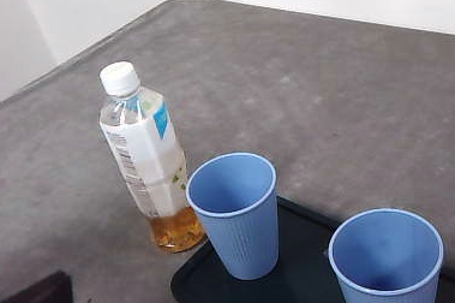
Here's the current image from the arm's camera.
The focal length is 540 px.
What is the remaining forward travel for the fingers to reach the cups in millimetres?
Answer: Approx. 310mm.
is the cups on the gripper's right side
(Y/N)
Answer: N.
